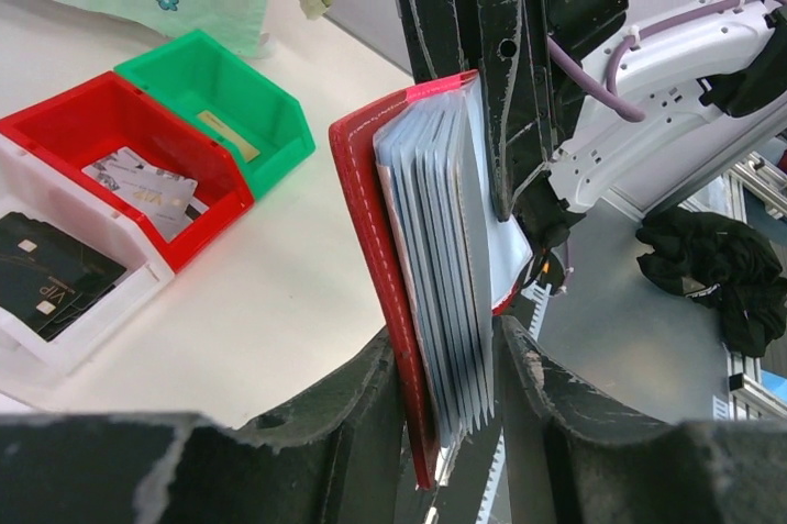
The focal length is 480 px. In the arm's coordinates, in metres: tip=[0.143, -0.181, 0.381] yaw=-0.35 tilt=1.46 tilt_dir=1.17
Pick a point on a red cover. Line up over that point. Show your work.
Red cover: pixel (352, 132)
Going straight down, the gripper lands at: (452, 324)
Offset right in the picture ≈ -0.047 m
Offset up in the picture ≈ 0.013 m
Picture right, in the arm's axes = (cos(yaw), sin(yaw)) = (cos(-0.35), sin(-0.35)) = (0.939, -0.343)
Picture up, in the arm's axes = (-sin(yaw), cos(yaw)) = (0.343, 0.939)
Move = offset right · picture right + offset up · picture up = -0.047 · (0.939, -0.343) + 0.013 · (0.343, 0.939) = (-0.040, 0.028) m
New position = tip + move = (0.143, -0.181) + (-0.040, 0.028) = (0.103, -0.153) m
Distance to move = √((-0.040)² + 0.028²) = 0.049 m
Lined up already (within 0.02 m)? 0.049 ≥ 0.02, so no
